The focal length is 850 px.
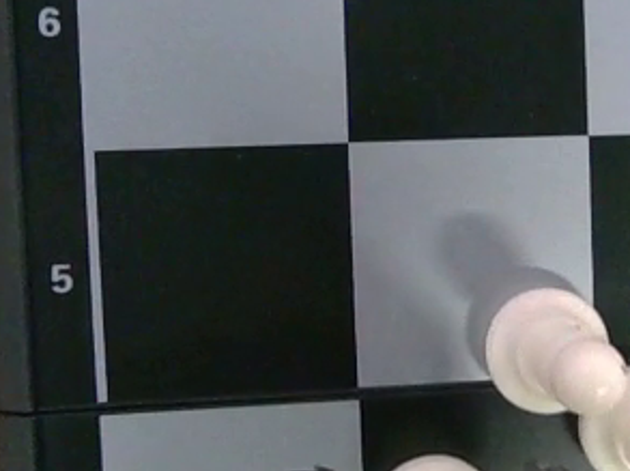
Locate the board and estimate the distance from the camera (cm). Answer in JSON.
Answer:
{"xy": [31, 119], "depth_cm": 10.9}

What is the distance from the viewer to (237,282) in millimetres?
110

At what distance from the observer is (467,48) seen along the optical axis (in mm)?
107

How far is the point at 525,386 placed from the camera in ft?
0.336

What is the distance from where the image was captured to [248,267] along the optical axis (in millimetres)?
109

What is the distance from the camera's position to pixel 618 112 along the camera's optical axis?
107 millimetres

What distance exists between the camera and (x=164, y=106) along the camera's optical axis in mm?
108

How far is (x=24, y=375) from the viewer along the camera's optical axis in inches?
4.35

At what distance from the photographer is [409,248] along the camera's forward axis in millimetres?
109

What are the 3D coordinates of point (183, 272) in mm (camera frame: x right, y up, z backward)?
(-16, -5, -110)

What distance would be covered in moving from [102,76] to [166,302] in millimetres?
29

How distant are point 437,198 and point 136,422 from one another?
0.048m

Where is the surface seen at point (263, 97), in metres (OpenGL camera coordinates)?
(-0.006, 0.017, -0.108)

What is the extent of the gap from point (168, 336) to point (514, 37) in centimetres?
5.9
